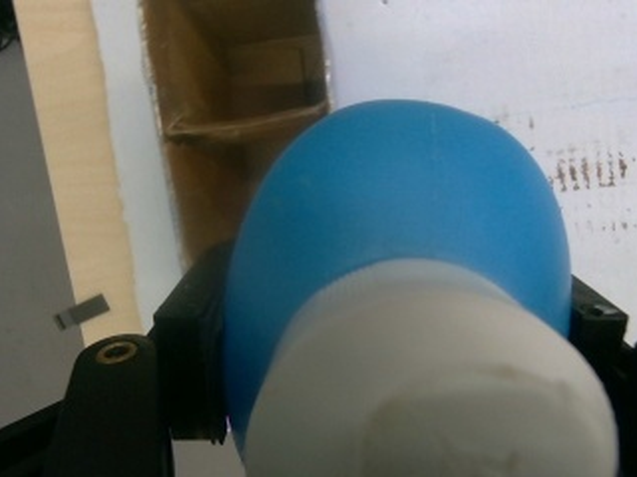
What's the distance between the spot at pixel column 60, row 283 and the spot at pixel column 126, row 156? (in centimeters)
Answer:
That's roughly 89.8 centimeters.
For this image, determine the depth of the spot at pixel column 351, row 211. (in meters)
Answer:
Maybe 0.085 meters.
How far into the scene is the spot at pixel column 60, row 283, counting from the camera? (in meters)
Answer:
Close to 1.158 meters.
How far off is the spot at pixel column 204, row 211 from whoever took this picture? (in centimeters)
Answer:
30.3 centimeters.
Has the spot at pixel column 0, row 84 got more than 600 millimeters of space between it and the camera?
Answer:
Yes
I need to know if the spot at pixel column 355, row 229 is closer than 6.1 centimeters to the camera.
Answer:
No
